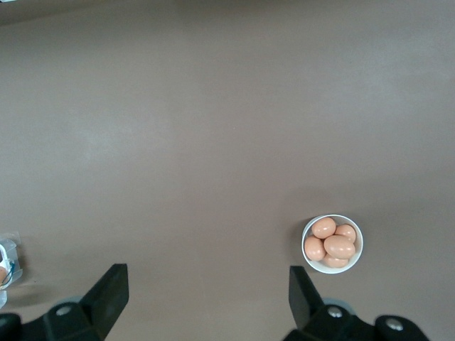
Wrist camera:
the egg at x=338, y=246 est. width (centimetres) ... 5.3
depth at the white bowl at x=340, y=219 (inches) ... 21.4
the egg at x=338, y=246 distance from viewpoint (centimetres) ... 50.3
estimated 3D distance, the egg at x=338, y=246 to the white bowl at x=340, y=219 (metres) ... 0.061
